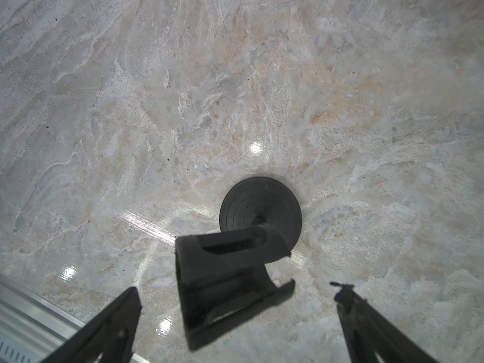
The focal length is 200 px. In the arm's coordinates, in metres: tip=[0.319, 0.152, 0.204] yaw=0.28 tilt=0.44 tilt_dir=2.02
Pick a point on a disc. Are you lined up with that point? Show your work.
Disc: at (259, 201)
Spot straight below the gripper: (253, 216)
Gap right in the image ≈ 0.007 m
Gap up in the image ≈ 0.020 m
Image right, in the arm's axes = (cos(yaw), sin(yaw)) = (cos(0.28), sin(0.28)) = (0.961, 0.276)
Image up, in the arm's axes = (-sin(yaw), cos(yaw)) = (-0.276, 0.961)
Move = gap right * image right + gap up * image up = 0.007 * (0.961, 0.276) + 0.020 * (-0.276, 0.961) = (0.001, 0.021) m
New position = tip + move = (0.319, 0.152) + (0.001, 0.021) = (0.320, 0.173) m
Distance to move = sqrt(0.001^2 + 0.021^2) = 0.021 m
Lined up (within 0.02 m)? 0.021 >= 0.02, so no
